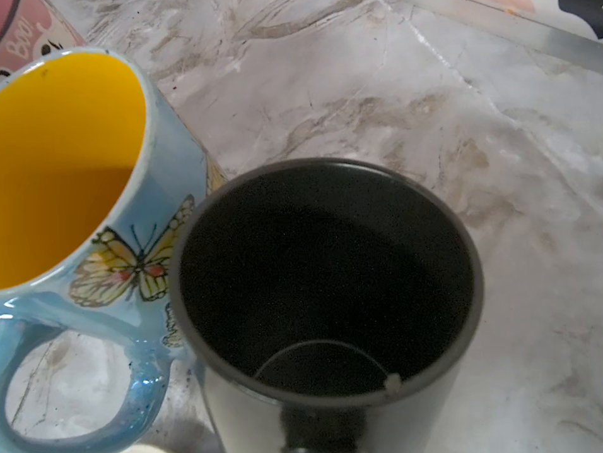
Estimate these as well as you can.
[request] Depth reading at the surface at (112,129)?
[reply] 17.5 centimeters
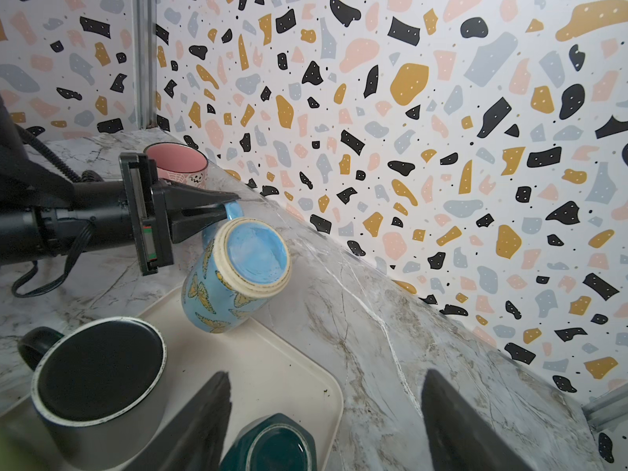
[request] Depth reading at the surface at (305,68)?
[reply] 51.3 centimeters
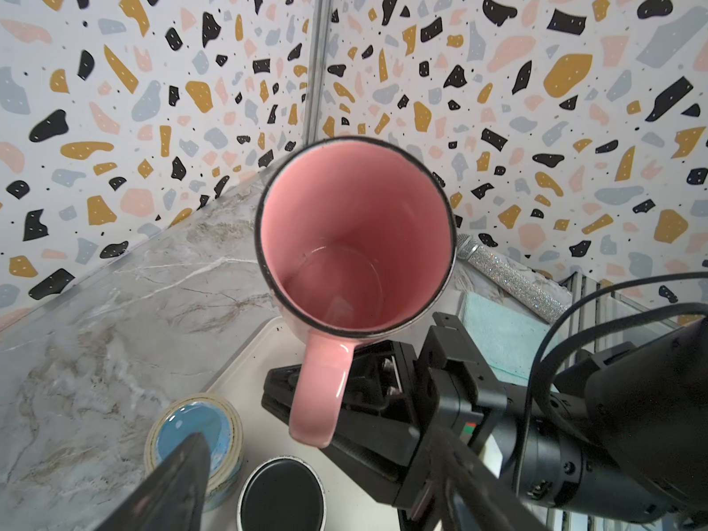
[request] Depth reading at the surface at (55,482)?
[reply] 28.3 centimeters
